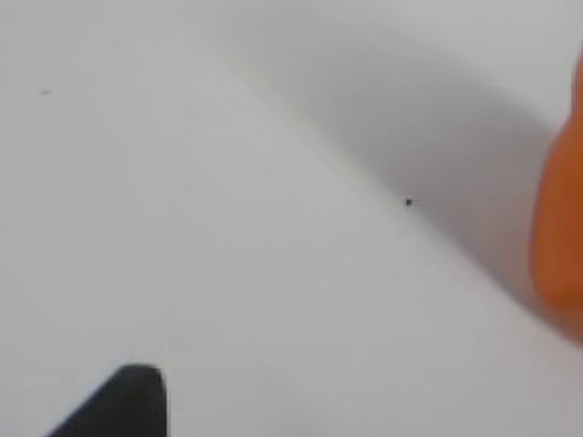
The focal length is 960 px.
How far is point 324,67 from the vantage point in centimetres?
37.2

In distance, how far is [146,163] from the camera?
1.074 ft

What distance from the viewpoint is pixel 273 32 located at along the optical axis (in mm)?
386

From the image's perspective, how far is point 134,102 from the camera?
34.9 centimetres

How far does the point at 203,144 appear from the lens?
0.336m

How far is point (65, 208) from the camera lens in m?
0.312

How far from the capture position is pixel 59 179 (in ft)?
1.052

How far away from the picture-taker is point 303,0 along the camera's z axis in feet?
1.324
